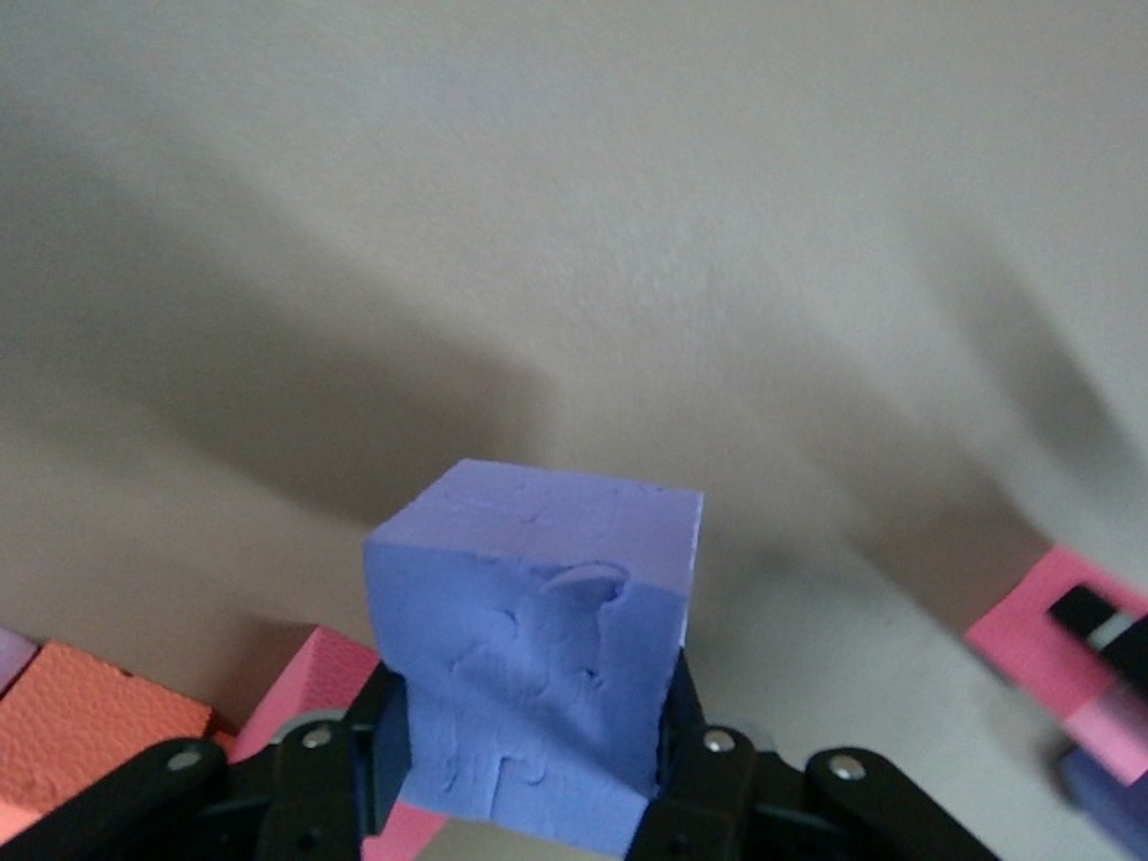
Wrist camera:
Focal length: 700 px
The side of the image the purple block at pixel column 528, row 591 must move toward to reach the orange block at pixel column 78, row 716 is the left.
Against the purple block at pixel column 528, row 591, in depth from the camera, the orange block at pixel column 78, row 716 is farther.
